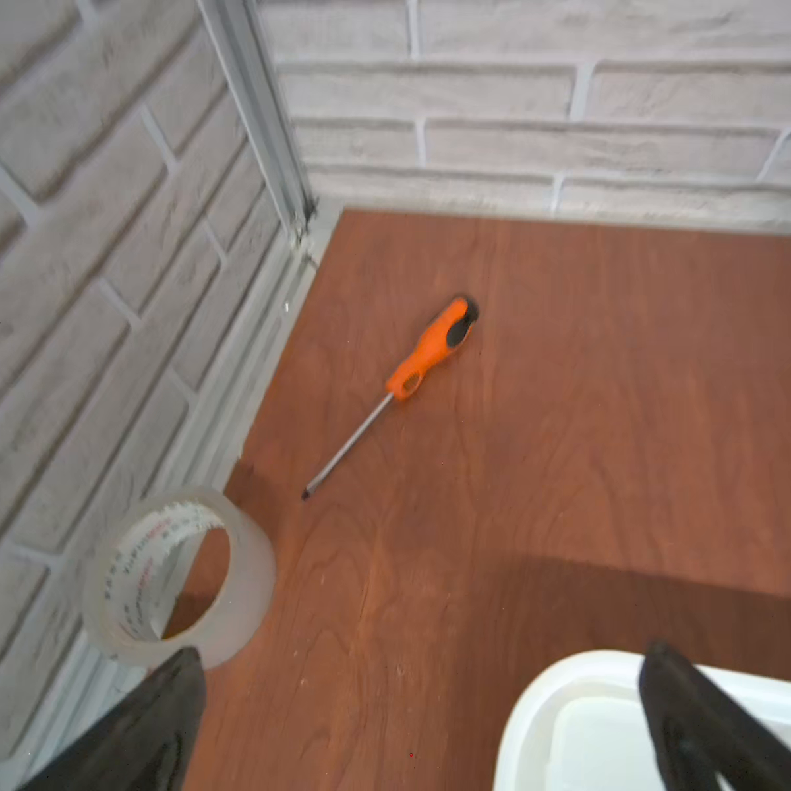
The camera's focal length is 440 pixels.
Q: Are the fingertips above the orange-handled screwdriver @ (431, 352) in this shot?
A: no
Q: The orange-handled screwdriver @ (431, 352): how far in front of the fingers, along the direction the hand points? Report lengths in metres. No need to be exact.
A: 0.28 metres
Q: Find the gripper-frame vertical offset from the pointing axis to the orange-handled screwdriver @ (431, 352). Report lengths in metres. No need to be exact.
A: 0.04 metres down
